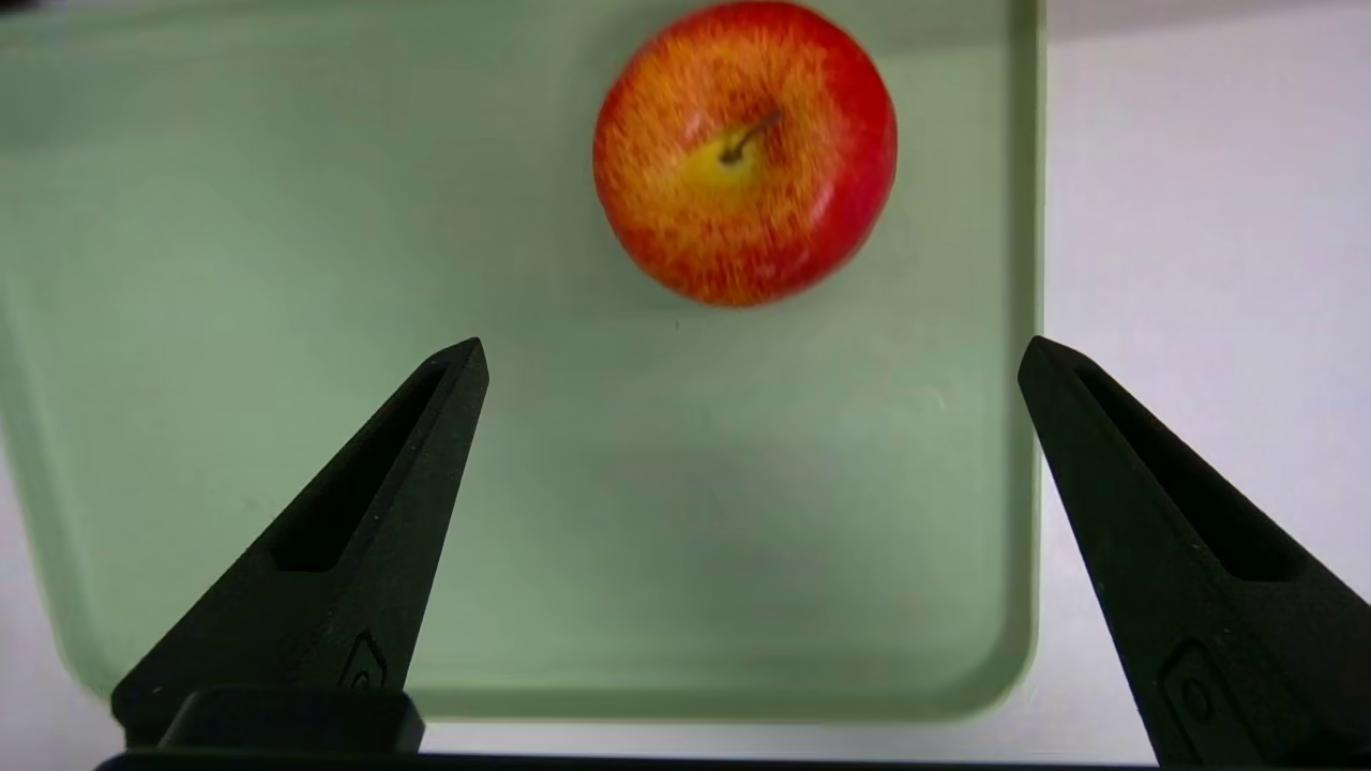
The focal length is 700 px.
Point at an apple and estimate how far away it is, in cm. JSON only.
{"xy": [744, 126], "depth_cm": 16.2}
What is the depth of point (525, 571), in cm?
26.4
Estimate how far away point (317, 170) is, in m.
0.244
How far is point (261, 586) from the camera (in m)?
0.070
